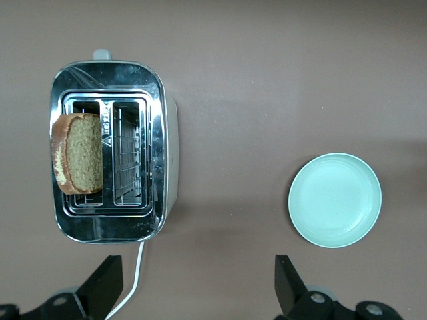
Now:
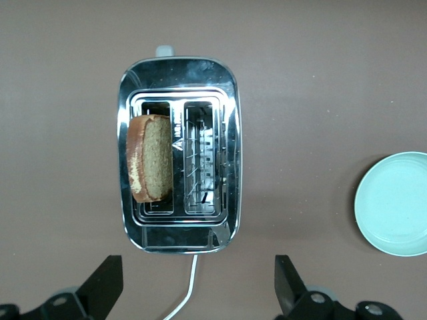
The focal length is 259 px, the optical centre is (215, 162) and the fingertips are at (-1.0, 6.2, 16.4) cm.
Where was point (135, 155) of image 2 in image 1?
[59, 149]
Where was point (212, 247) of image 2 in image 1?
[140, 236]
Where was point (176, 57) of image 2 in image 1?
[111, 61]
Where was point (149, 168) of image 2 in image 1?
[76, 162]
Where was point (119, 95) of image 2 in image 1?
[51, 94]
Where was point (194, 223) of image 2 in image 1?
[122, 214]
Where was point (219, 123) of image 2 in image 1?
[145, 122]
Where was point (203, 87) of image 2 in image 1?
[130, 89]
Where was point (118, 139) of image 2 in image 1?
[50, 136]
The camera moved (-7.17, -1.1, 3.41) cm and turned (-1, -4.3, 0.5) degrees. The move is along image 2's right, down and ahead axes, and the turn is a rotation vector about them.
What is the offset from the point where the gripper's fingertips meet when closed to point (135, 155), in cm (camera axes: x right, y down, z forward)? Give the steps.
Same point in image 1: (59, 149)
Lens distortion: small
Corrected for the turn = (59, 149) rotated by (1, 4.3, -0.5) degrees = (84, 146)
Shift in x = 84 - 135 = -51 px
Pixels from centre = 84 - 215 = -131 px
Depth = (focal length * move right - pixels from centre * move ahead) / shift = (259 * (-7.17) - (-131) * 3.41) / (-51) = (-1857.03 - (-446.71)) / (-51) = -1410.32 / (-51) = 27.7 cm
Right of the camera = (x - centre x) * depth / focal length = (135 - 215) * 27.7 / 259 = -8.6 cm
Down from the camera = (y - centre y) * depth / focal length = (155 - 162) * 27.7 / 259 = -0.7 cm
Offset = (right, down, depth) - fingertips = (-8.6, -0.7, 27.7) - (-1.0, 6.2, 16.4) = (-7.6, -6.9, 11.3) cm
Between the fingers? no
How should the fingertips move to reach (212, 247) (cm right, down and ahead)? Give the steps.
Same point in image 1: (140, 236)
Lens distortion: small
Corrected for the turn = (140, 236) rotated by (1, 4.3, -0.5) degrees = (162, 230)
Shift in x = 162 - 212 = -50 px
Pixels from centre = 162 - 215 = -53 px
Depth = (focal length * move right - pixels from centre * move ahead) / shift = (259 * (-7.17) - (-53) * 3.41) / (-50) = (-1857.03 - (-180.73)) / (-50) = -1676.3 / (-50) = 33.5 cm
Right of the camera = (x - centre x) * depth / focal length = (212 - 215) * 33.5 / 259 = -0.4 cm
Down from the camera = (y - centre y) * depth / focal length = (247 - 162) * 33.5 / 259 = 11.0 cm
Offset = (right, down, depth) - fingertips = (-0.4, 11.0, 33.5) - (-1.0, 6.2, 16.4) = (0.6, 4.8, 17.1) cm
Between the fingers? no
